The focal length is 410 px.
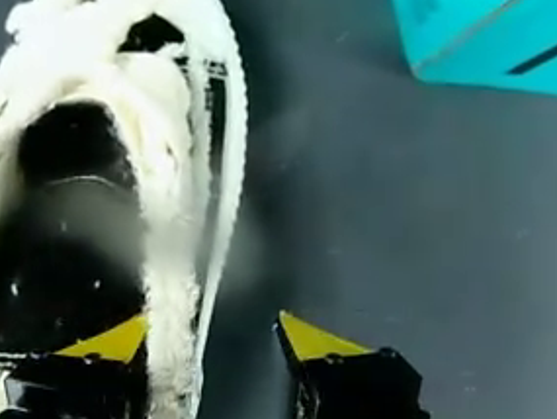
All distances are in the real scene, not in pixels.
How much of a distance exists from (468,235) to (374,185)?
0.212 feet

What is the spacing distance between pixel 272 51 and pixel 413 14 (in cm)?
8.0

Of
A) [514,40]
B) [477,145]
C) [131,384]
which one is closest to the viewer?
[131,384]

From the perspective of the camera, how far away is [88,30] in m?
0.10

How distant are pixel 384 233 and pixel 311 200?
4.1 centimetres

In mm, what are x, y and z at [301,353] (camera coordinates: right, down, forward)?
(7, 36, 100)

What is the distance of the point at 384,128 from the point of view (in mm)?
202

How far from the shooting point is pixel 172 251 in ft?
0.32

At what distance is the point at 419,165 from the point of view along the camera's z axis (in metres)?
0.21

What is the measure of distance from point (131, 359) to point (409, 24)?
0.665 feet

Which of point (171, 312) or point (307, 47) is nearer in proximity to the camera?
point (171, 312)

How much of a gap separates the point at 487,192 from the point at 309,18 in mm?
137

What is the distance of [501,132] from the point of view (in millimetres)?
222

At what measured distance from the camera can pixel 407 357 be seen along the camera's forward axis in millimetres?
198

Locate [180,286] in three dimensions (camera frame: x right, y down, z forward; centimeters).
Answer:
(-2.3, 1.9, 9.7)

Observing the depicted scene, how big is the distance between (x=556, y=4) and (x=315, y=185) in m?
0.14

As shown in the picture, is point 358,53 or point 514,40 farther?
point 358,53

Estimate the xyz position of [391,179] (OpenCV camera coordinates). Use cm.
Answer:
(5.7, -1.4, 20.1)

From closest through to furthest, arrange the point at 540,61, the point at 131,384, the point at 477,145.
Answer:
the point at 131,384 < the point at 540,61 < the point at 477,145

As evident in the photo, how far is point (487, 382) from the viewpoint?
211 mm

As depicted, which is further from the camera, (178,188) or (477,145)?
(477,145)

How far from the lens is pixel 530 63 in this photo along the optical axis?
0.18 m

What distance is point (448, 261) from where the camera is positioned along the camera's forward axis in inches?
8.13
